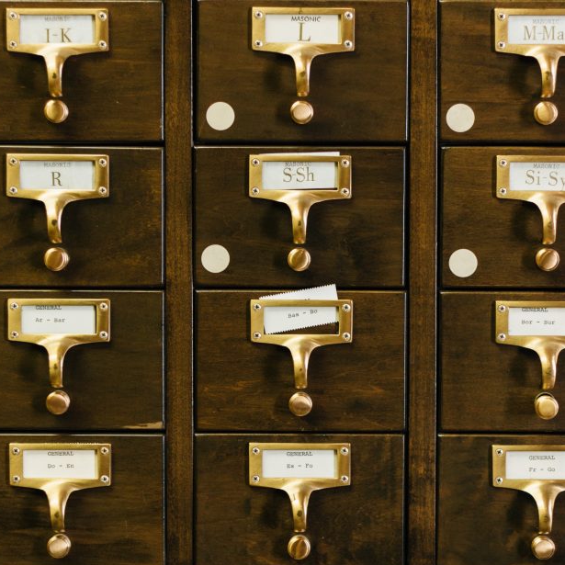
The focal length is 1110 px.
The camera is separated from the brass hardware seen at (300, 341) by 31 inches.
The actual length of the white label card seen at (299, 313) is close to 2 inches.
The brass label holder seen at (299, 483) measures 3 inches across.
